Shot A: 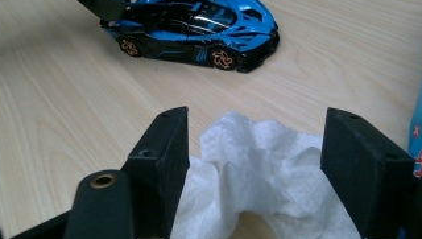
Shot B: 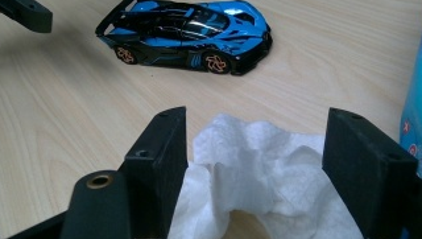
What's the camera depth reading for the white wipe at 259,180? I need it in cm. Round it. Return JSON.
{"answer_cm": 13}

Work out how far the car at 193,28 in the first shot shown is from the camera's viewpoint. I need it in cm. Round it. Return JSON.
{"answer_cm": 22}

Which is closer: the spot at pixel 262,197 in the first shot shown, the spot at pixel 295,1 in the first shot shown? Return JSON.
{"answer": "spot at pixel 262,197 in the first shot shown"}

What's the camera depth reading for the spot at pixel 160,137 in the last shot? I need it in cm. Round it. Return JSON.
{"answer_cm": 8}

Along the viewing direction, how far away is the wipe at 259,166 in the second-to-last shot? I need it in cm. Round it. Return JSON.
{"answer_cm": 13}

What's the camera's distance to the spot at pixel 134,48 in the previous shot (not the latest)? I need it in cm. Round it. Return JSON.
{"answer_cm": 25}

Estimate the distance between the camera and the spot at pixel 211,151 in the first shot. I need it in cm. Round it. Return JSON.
{"answer_cm": 14}

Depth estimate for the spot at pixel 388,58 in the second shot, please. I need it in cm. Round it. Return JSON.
{"answer_cm": 19}

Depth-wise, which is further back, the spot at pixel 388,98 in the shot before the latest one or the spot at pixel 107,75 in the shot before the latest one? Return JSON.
{"answer": "spot at pixel 107,75 in the shot before the latest one"}

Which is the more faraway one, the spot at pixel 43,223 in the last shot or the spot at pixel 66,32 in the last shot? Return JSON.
{"answer": "spot at pixel 66,32 in the last shot"}

